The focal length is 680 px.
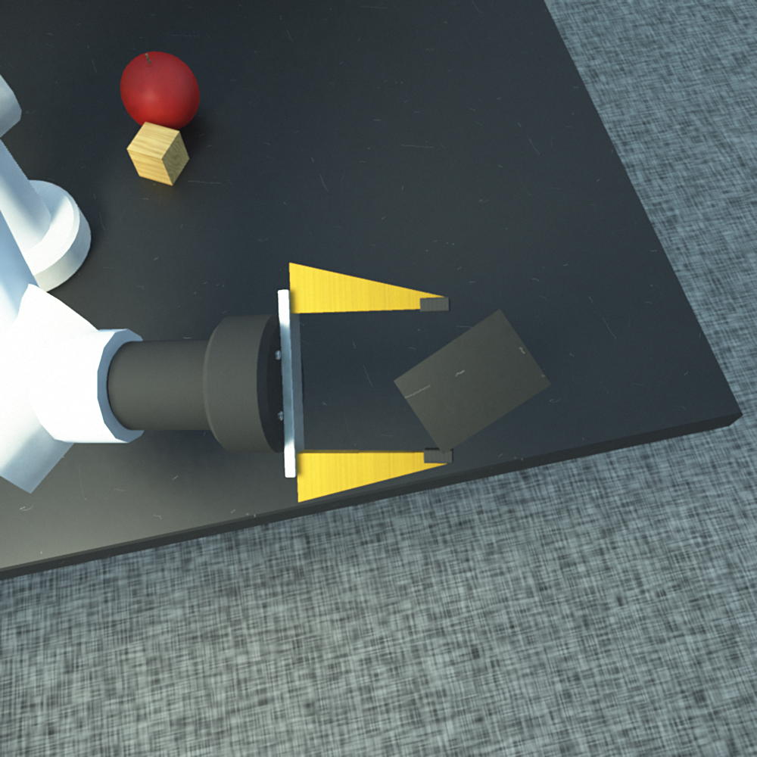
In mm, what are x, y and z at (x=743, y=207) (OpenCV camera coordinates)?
(926, -435, 1729)

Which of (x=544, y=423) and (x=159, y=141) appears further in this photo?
(x=159, y=141)

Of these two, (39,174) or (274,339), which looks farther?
(39,174)

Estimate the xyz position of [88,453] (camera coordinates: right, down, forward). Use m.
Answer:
(-0.243, 0.063, 0.571)

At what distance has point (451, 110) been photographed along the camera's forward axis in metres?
0.735

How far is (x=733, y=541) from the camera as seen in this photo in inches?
53.86

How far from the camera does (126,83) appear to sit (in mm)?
672

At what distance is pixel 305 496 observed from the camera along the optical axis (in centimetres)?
39.2

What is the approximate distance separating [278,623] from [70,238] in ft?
2.997

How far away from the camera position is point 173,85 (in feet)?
2.200

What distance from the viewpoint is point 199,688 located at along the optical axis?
4.140 feet

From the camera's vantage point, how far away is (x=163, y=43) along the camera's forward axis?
78.4cm

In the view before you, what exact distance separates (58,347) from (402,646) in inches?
41.94

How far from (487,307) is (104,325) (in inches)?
13.82

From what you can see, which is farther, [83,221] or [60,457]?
[83,221]

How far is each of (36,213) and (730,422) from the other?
25.14 inches

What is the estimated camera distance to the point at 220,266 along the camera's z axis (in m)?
0.651

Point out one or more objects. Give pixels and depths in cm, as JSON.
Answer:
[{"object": "block", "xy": [471, 381], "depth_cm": 36.0}]
